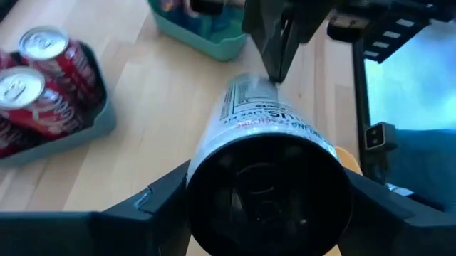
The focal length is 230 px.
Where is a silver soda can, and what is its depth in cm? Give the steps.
Position in the image: (268, 185)
Opposite edges: (189, 165), (339, 163)
Span in the image = sqrt((339 - 189)^2 + (165 - 163)^2) = 150 px
Actual span: about 5.1 cm
Depth = focal length * actual span / span in the image = 230 * 5.1 / 150 = 7.8 cm
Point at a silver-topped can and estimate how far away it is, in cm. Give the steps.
Position in the image: (51, 52)
Opposite edges: (54, 77), (80, 45)
Span in the image = sqrt((80 - 54)^2 + (77 - 45)^2) = 41 px
Actual span: about 5.5 cm
Depth = focal length * actual span / span in the image = 230 * 5.5 / 41 = 30.9 cm
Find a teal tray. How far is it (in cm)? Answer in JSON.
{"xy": [222, 45], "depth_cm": 41.3}
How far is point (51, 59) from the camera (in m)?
0.282
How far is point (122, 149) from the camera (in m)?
0.375
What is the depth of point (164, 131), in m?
0.399
